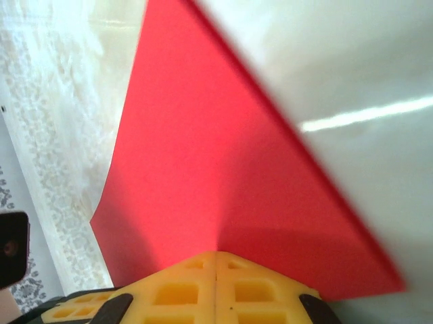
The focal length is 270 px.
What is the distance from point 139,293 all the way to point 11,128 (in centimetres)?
59.6

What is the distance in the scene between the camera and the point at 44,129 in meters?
0.270

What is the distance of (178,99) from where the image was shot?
0.087 meters

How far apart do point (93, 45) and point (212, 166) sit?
92mm

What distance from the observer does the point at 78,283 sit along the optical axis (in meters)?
0.387

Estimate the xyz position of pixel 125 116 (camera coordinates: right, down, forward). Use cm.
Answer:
(-4.1, -2.2, 11.9)

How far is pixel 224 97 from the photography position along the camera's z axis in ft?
0.234

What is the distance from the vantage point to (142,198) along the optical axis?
13.0cm

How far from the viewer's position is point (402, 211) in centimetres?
4.7

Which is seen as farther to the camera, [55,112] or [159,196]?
[55,112]

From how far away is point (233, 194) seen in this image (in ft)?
0.260

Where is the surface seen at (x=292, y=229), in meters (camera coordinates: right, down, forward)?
(0.019, 0.016, 0.066)

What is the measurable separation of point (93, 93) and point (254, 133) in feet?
0.362

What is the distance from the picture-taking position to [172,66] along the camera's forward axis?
0.278 ft

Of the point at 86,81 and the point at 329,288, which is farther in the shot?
the point at 86,81

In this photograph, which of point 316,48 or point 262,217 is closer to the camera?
point 316,48

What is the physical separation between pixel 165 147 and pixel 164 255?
0.058 m
